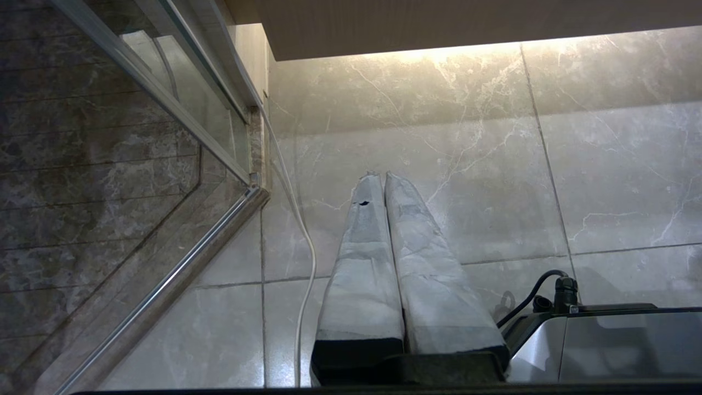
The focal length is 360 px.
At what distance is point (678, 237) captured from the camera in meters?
0.659

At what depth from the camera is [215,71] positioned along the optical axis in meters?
0.542

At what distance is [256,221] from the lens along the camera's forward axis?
680mm

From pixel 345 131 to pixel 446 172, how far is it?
0.731 ft

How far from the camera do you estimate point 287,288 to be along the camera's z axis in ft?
2.104

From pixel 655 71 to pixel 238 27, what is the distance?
860mm

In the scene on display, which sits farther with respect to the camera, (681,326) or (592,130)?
(592,130)

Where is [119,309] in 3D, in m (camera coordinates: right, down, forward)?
(-0.378, 0.171, 0.593)

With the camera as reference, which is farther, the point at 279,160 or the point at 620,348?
the point at 279,160

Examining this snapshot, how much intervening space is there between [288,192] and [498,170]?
420 mm

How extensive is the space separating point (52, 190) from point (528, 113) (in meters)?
0.948

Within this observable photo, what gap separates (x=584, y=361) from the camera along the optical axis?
392mm

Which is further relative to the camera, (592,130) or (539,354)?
(592,130)

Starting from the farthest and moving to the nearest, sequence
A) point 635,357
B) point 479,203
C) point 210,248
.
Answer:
point 479,203 > point 210,248 > point 635,357

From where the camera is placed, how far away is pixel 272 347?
2.001 feet

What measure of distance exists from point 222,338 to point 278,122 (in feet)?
1.418

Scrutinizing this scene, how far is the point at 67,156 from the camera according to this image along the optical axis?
0.686 meters

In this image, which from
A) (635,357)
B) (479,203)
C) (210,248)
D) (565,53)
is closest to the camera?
(635,357)

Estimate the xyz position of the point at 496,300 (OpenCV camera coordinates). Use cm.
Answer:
(27.4, 17.2, 63.8)

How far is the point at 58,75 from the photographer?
0.735m

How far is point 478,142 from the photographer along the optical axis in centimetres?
71.7

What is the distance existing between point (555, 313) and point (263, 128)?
580mm

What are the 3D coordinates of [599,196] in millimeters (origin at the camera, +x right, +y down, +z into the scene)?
(497, -21, 684)
